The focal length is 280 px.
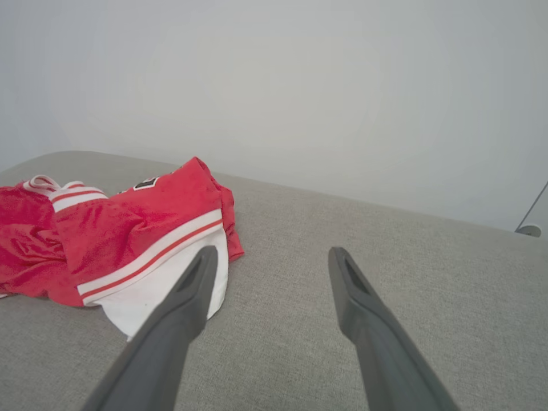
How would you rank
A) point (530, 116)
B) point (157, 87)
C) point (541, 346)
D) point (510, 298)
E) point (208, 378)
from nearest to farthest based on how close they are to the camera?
point (208, 378)
point (541, 346)
point (510, 298)
point (530, 116)
point (157, 87)

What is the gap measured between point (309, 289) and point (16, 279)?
11.04 inches

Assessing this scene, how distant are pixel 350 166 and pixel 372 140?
6.8 centimetres

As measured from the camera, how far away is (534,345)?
245 mm

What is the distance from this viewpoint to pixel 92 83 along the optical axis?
69.4 centimetres

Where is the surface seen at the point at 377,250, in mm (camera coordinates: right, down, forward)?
(120, 53, 334)

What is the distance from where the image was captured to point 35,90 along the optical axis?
0.773 meters

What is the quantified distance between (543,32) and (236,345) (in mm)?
578

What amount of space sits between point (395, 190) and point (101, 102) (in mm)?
744

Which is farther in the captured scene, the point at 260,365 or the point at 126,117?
the point at 126,117

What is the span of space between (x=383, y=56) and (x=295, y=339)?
1.511ft

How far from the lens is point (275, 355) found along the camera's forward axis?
23.1cm

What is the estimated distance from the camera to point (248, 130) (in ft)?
2.042

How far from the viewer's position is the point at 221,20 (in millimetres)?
521

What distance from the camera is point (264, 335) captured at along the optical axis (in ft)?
0.799

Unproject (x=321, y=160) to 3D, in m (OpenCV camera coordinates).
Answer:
(0.100, -0.096, 0.604)

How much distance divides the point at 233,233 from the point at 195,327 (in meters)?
0.241

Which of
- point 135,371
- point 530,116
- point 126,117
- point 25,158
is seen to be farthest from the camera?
point 25,158

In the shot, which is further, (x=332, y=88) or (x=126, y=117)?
(x=126, y=117)

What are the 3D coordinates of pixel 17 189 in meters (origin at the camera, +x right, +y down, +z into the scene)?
(-0.288, -0.018, 0.308)

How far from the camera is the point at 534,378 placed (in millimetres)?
222

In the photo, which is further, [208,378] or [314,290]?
[314,290]

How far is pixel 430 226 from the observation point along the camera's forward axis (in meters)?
0.389
